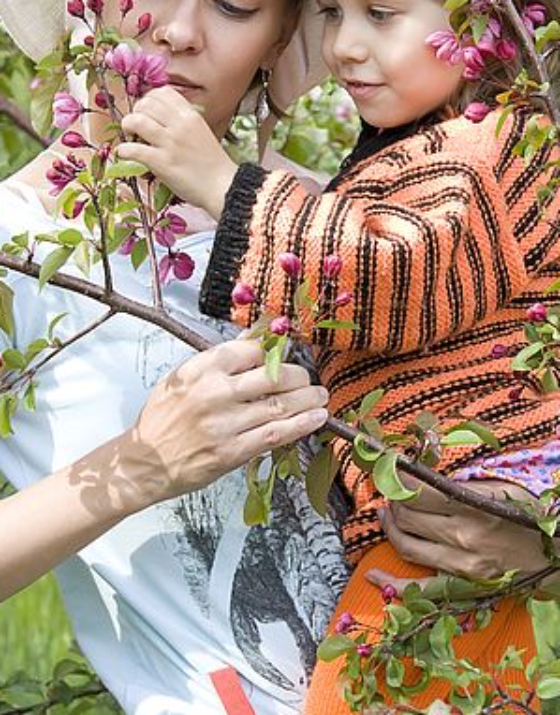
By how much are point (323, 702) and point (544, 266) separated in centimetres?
60

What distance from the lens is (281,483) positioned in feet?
8.48

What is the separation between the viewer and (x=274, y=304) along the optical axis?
2189 mm

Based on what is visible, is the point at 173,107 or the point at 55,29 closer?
the point at 173,107

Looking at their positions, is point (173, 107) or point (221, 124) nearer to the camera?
point (173, 107)

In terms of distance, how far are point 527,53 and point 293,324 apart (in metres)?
0.47

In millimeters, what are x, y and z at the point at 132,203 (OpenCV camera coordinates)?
(-154, -160, 2101)

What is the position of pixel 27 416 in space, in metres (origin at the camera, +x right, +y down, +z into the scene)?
(-0.32, 0.07, 2.55)

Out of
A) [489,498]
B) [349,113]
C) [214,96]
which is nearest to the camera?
[489,498]

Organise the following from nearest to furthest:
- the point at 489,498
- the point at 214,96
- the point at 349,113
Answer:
the point at 489,498
the point at 214,96
the point at 349,113

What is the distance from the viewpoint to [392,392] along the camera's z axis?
8.04ft

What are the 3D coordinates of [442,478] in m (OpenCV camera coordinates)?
(0.17, 0.13, 2.14)

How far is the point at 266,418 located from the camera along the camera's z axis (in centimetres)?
217

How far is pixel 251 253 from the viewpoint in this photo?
2.21 metres

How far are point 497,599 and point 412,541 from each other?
0.16 m

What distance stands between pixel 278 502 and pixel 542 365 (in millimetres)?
568

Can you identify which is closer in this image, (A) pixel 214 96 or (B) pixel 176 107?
(B) pixel 176 107

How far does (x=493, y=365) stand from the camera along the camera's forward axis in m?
2.47

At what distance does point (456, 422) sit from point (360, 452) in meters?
0.33

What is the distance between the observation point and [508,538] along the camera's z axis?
2.39 metres

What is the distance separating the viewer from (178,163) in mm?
2222

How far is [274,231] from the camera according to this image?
221 centimetres

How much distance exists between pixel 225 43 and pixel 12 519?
71cm
